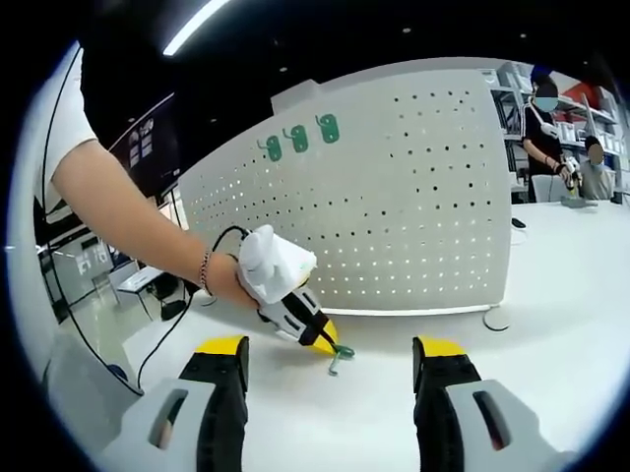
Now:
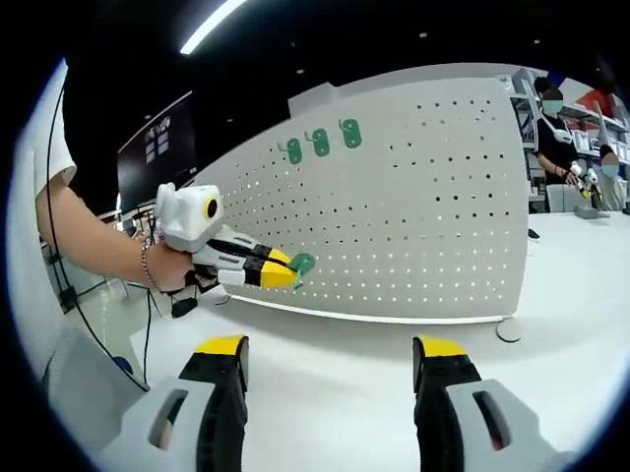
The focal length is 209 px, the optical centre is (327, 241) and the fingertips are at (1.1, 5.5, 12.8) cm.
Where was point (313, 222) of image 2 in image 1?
[294, 218]
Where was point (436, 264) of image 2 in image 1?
[419, 254]
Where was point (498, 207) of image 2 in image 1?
[479, 197]
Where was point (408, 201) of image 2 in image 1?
[388, 193]
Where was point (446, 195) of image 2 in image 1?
[426, 186]
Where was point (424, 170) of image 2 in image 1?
[403, 162]
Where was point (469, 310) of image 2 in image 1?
[454, 299]
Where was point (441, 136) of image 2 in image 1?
[419, 127]
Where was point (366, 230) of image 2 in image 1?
[347, 224]
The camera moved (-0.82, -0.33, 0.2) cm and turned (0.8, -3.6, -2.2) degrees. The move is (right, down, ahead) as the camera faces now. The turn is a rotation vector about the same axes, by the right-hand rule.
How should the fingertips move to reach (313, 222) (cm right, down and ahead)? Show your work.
Match in image 1: (294, 218)
Lens distortion: small
Corrected for the turn = (294, 218) rotated by (-0.8, 3.6, 2.2) degrees = (308, 220)
Parallax in x = 308 - 313 = -5 px, too small to triangulate
Depth ≈ 34.9 cm
Right of the camera = (x - centre x) * depth / focal length = (313 - 327) * 34.9 / 209 = -2.3 cm
Down from the camera = (y - centre y) * depth / focal length = (222 - 241) * 34.9 / 209 = -3.2 cm
Offset = (right, down, depth) - fingertips = (-2.3, -3.2, 34.9) - (1.1, 5.5, 12.8) = (-3.4, -8.7, 22.1) cm
Would closing now pinch that exact spot? no
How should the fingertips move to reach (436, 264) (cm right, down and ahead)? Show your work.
Match in image 1: (419, 254)
Lens distortion: small
Corrected for the turn = (419, 254) rotated by (-0.8, 3.6, 2.2) degrees = (435, 261)
Parallax in y = 261 - 264 = -3 px, too small to triangulate
Depth ≈ 27.4 cm
Right of the camera ≈ 16.0 cm
Down from the camera ≈ 3.3 cm
Offset = (right, down, depth) - fingertips = (16.0, 3.3, 27.4) - (1.1, 5.5, 12.8) = (14.9, -2.2, 14.6) cm
Would closing now pinch that exact spot? no
